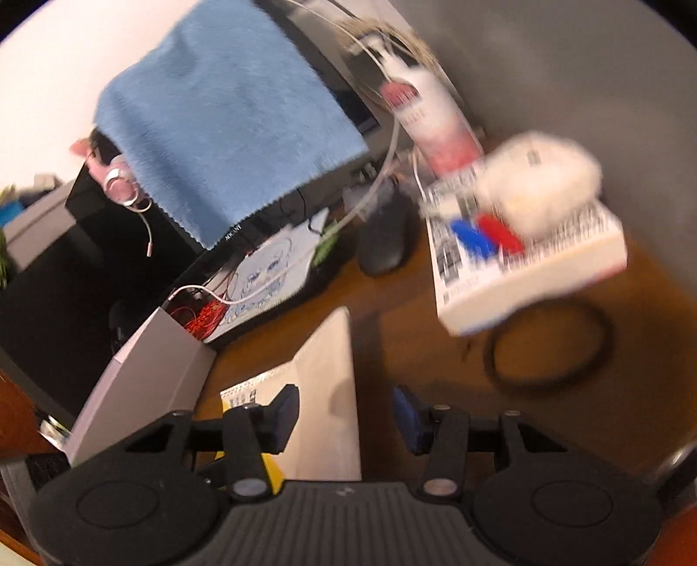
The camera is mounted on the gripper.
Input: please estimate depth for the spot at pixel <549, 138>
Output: 15.0 centimeters
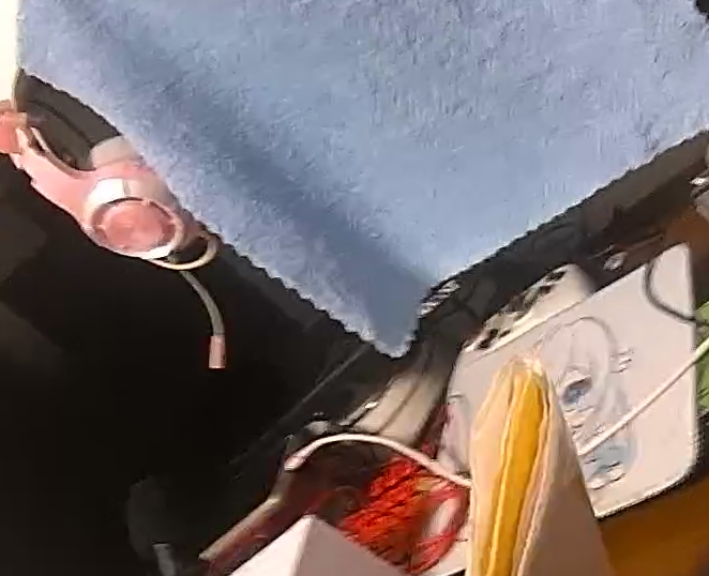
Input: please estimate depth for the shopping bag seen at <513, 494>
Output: 14.0 centimeters
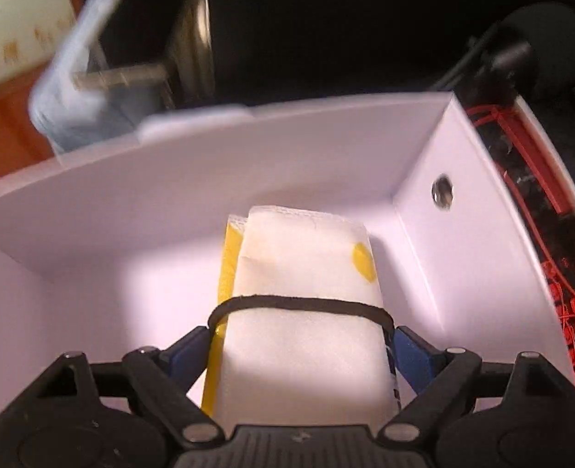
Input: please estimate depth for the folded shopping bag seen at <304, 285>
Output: 14.2 centimeters
